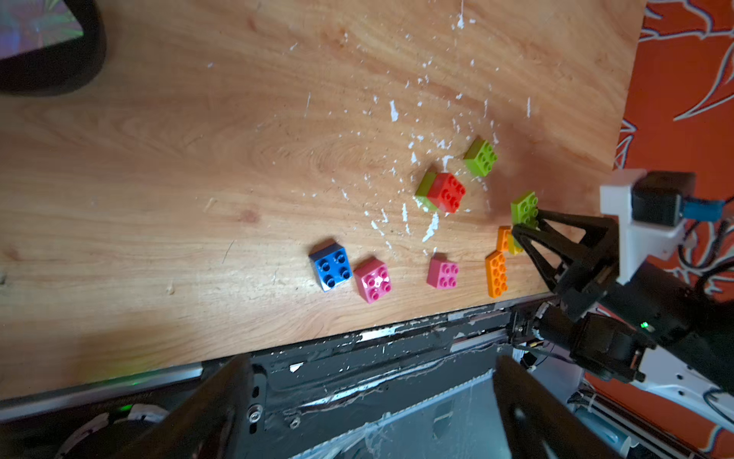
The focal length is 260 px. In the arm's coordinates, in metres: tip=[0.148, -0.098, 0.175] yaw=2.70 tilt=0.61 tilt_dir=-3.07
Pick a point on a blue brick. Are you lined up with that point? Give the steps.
Blue brick: pixel (332, 268)
Spot straight below the gripper: (276, 252)
Error right in the image: about 0.046 m
Error up in the image: about -0.017 m
Image right, in the arm's axes = (cos(yaw), sin(yaw)) = (cos(2.70), sin(2.70)) = (-0.904, 0.427)
Image up, in the arm's axes = (-sin(yaw), cos(yaw)) = (-0.427, -0.904)
Move = error right * image right + error up * image up = 0.046 * (-0.904, 0.427) + (-0.017) * (-0.427, -0.904) = (-0.034, 0.035) m
Goal = tip + move = (0.148, -0.098) + (-0.034, 0.035) = (0.114, -0.063) m
Length of the move = sqrt((-0.034)^2 + 0.035^2) = 0.049 m
Lined up (within 0.02 m)? 0.049 >= 0.02, so no
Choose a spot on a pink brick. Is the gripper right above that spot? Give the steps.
Pink brick: pixel (373, 276)
Spot straight below the gripper: (276, 252)
Error right in the image: about 0.090 m
Error up in the image: about -0.033 m
Image right, in the arm's axes = (cos(yaw), sin(yaw)) = (cos(2.70), sin(2.70)) = (-0.904, 0.427)
Image up, in the arm's axes = (-sin(yaw), cos(yaw)) = (-0.427, -0.904)
Move = error right * image right + error up * image up = 0.090 * (-0.904, 0.427) + (-0.033) * (-0.427, -0.904) = (-0.067, 0.068) m
Goal = tip + move = (0.148, -0.098) + (-0.067, 0.068) = (0.081, -0.030) m
Length of the move = sqrt((-0.067)^2 + 0.068^2) = 0.095 m
Lined up (within 0.02 m)? 0.095 >= 0.02, so no
